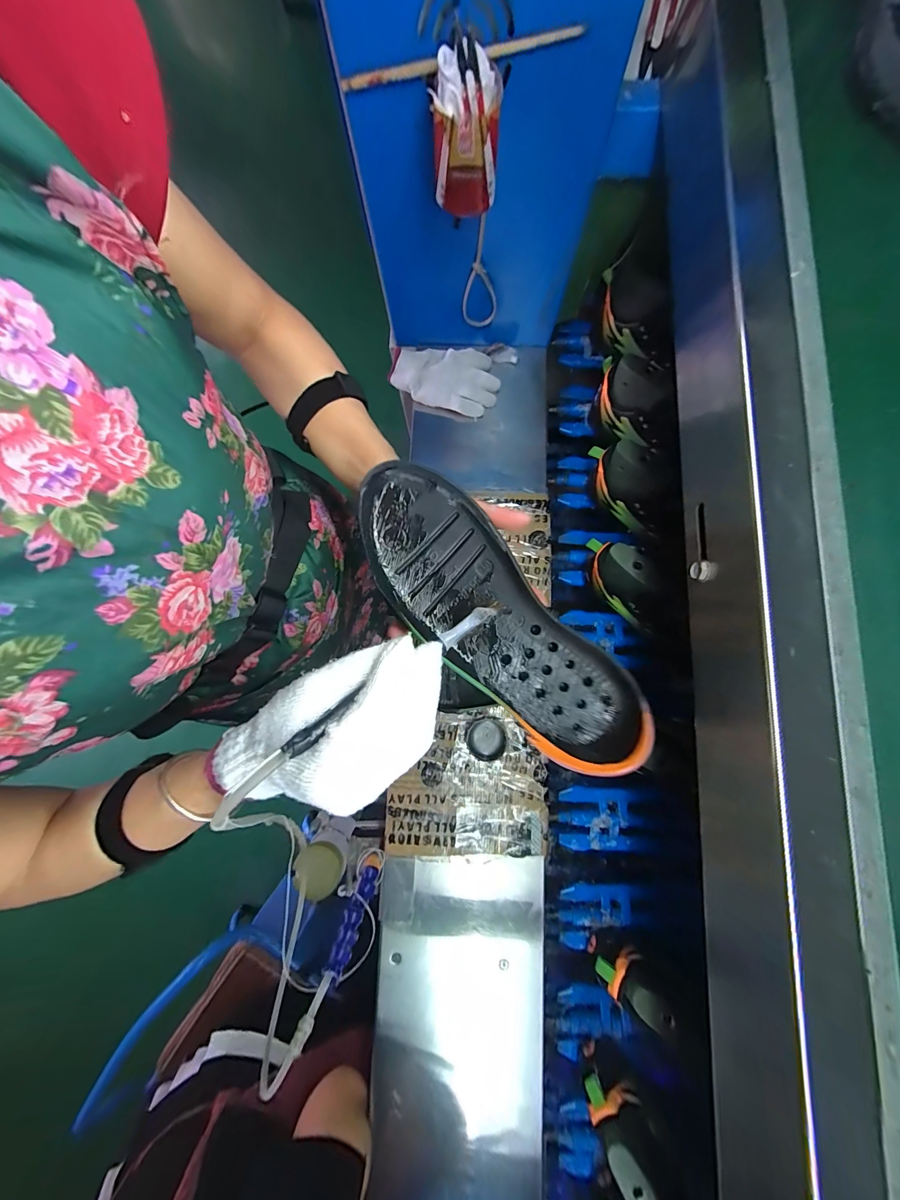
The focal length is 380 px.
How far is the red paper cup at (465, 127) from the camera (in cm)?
38.5
